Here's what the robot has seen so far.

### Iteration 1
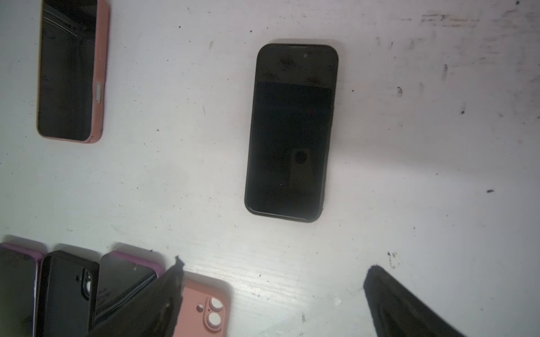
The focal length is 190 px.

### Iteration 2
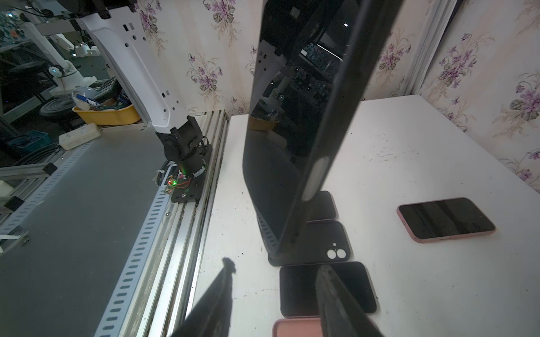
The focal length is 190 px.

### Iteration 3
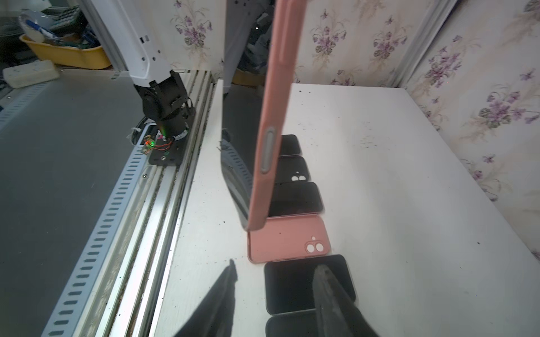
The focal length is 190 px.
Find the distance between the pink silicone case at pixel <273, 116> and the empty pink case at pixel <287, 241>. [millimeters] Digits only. 323
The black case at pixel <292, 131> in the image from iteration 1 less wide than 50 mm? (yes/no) no
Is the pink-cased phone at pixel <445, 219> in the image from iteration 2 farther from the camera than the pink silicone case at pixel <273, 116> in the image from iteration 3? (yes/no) yes
